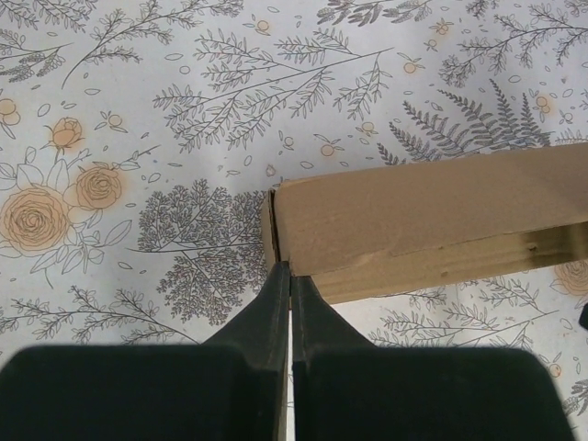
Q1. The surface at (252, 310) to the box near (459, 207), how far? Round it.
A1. approximately 0.09m

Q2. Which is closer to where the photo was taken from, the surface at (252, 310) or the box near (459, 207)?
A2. the surface at (252, 310)

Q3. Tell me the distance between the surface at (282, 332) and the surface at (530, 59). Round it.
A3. approximately 0.31m

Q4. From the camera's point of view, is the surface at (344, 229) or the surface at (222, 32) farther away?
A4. the surface at (222, 32)

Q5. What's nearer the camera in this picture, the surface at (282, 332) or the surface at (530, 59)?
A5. the surface at (282, 332)

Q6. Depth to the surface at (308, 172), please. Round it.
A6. approximately 0.26m

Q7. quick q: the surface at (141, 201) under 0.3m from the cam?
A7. yes

